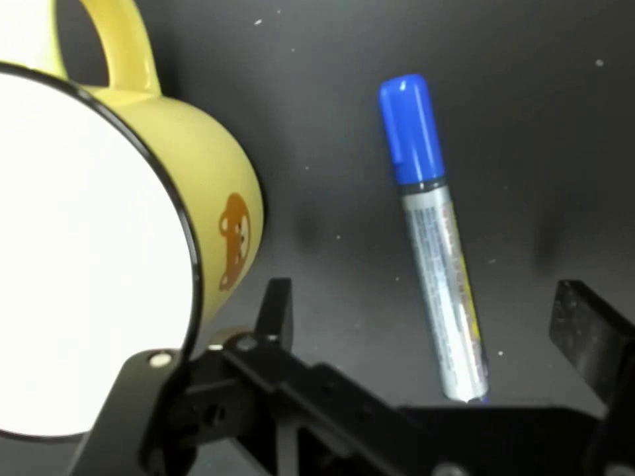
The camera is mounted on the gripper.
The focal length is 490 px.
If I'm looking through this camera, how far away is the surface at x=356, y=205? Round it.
~7 in

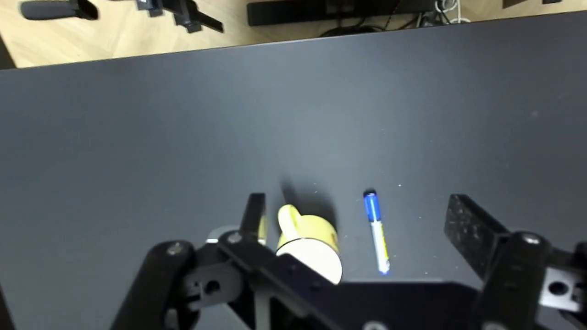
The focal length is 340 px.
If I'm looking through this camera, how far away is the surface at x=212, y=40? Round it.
~47 in

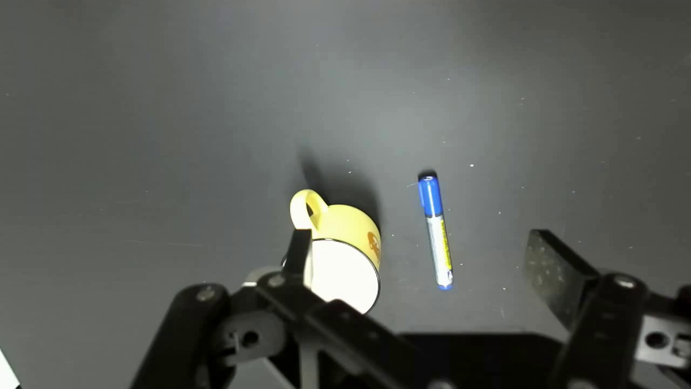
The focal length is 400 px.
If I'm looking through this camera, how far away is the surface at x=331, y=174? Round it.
~16 in

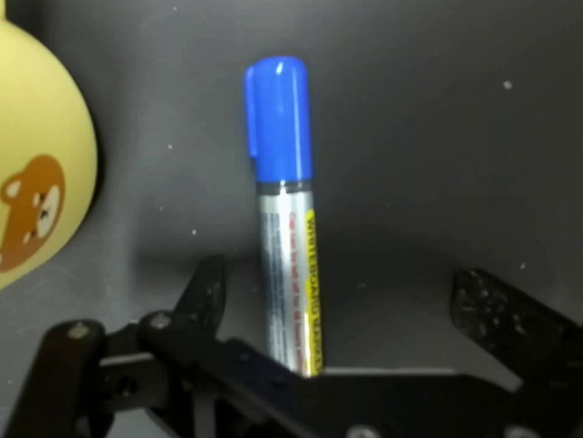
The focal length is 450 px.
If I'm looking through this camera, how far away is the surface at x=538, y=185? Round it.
~6 in

